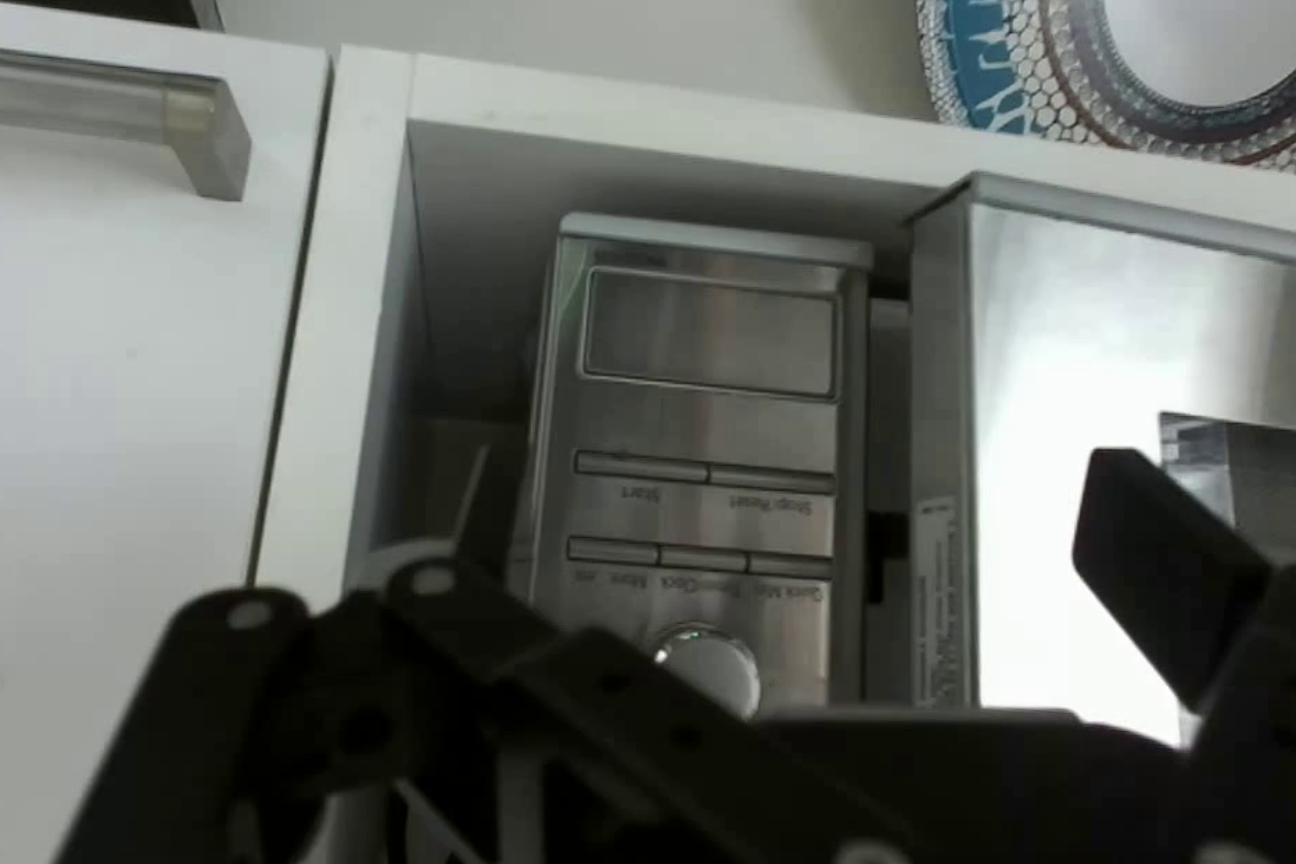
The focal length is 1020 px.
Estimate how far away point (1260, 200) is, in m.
0.282
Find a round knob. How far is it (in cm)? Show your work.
Position in the image: (697, 651)
Edges: (668, 632), (760, 692)
Span in the image = √((760 − 668)² + (692 − 632)²) = 110 px
Real span ≈ 2.5 cm
Distance from the camera = focal length × real span ÷ span in the image = 1020 × 2.5 ÷ 110 = 23.2 cm
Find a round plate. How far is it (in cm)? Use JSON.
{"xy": [1216, 13], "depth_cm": 63.0}
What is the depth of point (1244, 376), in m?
0.237
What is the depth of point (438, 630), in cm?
10.6
